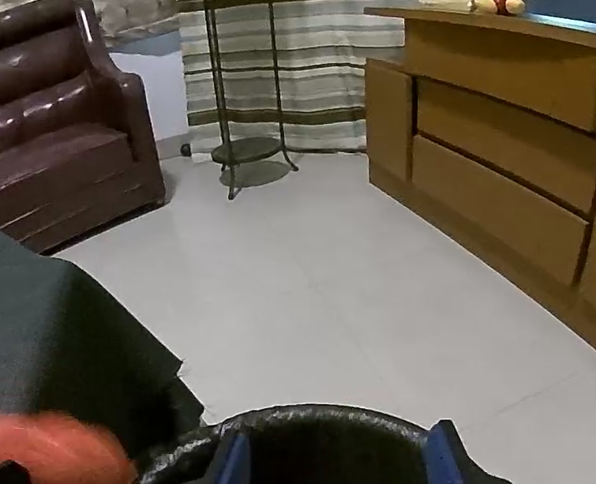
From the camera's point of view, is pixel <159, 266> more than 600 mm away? yes
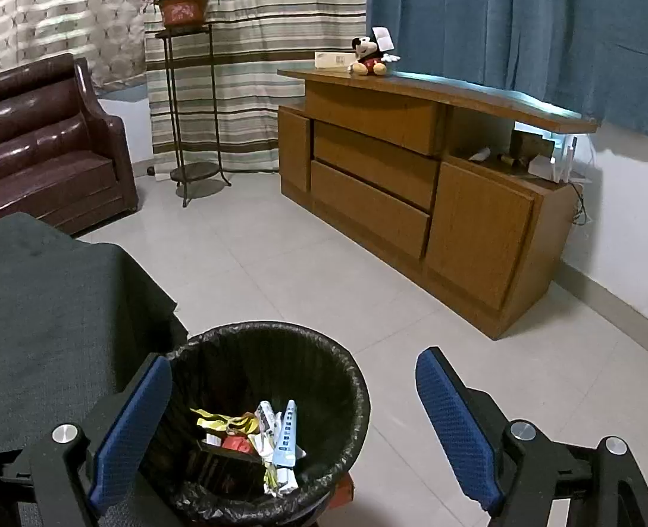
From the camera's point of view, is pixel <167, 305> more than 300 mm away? yes
